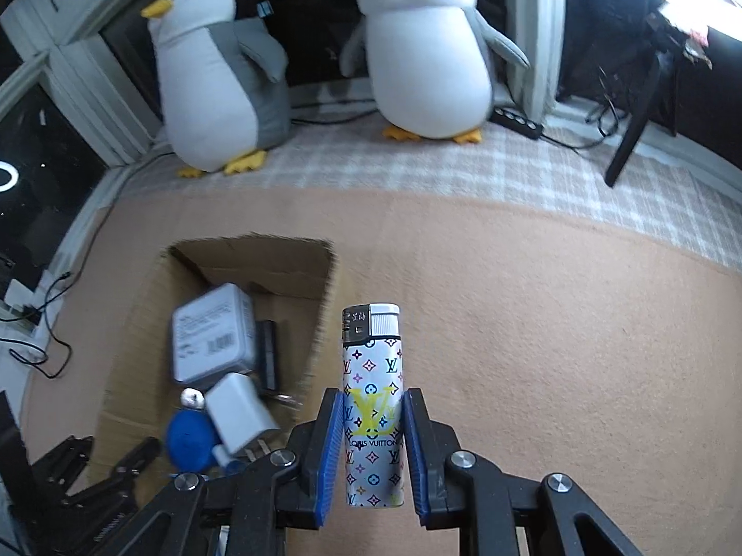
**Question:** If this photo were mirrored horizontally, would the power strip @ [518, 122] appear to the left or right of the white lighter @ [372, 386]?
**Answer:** Left

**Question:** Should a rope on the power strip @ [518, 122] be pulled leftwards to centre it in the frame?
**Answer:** Yes

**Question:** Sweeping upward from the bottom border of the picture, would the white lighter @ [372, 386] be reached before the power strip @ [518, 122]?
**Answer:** Yes

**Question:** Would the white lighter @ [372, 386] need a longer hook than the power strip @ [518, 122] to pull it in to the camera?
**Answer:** No

